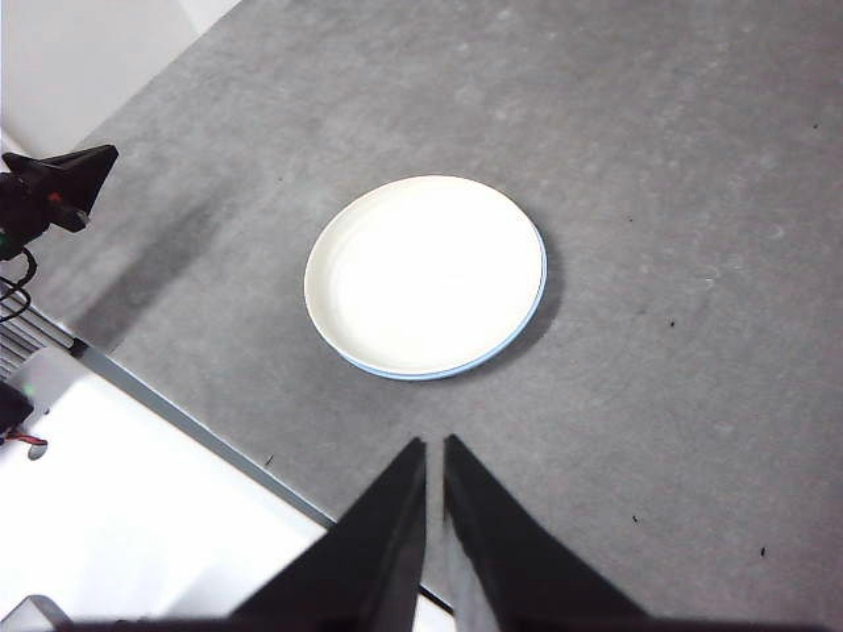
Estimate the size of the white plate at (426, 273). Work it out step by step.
Physical span ≈ 19.4 cm
Edge pixels: (345, 356), (505, 197)
Apparent span = √((505 - 345)² + (356 - 197)²) = 226 px
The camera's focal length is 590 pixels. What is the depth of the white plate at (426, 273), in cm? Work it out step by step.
Depth = focal length · physical span / apparent span = 590 · 19.4 / 226 = 50.6 cm
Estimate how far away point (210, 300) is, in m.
0.575
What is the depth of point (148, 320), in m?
0.579
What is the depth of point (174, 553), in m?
0.443
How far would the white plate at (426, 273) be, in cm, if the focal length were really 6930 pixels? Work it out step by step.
Depth = focal length · physical span / apparent span = 6930 · 19.4 / 226 = 594.9 cm
